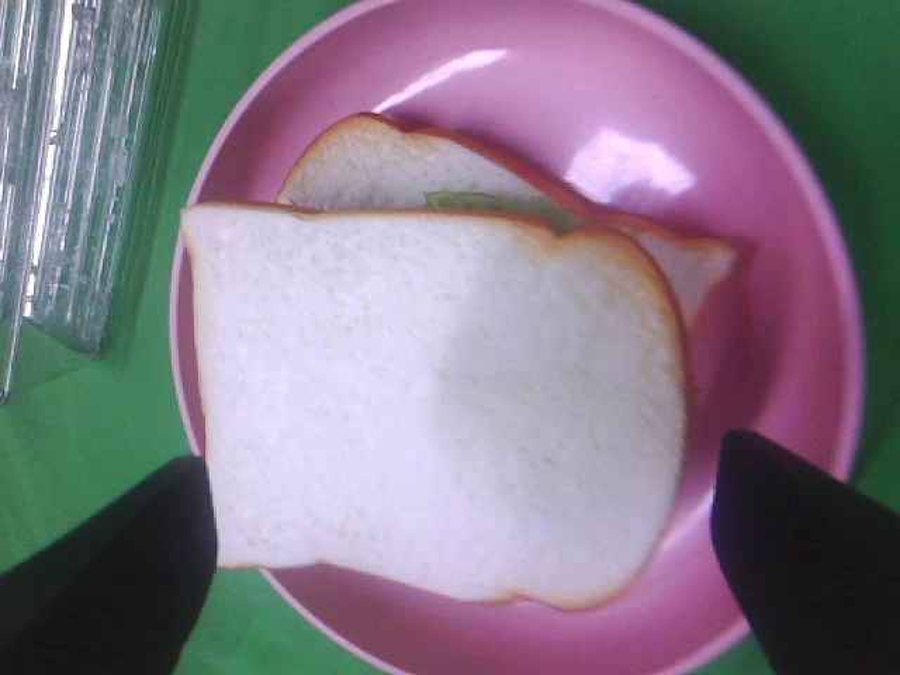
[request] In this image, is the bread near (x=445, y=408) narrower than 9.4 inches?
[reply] Yes.
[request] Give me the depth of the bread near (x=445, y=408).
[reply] 7 inches.
